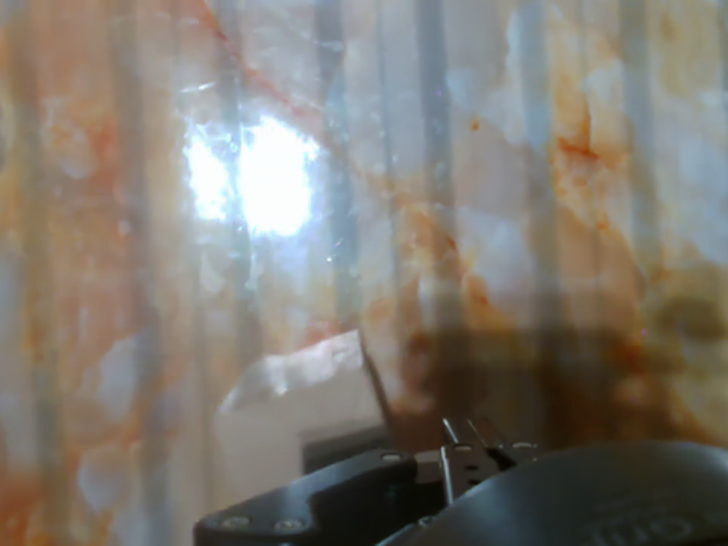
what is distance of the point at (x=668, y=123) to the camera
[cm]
approximately 31.3 cm
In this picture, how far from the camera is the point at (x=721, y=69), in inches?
approximately 12.4 in
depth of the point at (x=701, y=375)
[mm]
approximately 316 mm
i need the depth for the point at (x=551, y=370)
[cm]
approximately 31.2 cm
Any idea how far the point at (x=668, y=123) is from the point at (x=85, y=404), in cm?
approximately 29.0 cm
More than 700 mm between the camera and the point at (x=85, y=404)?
no
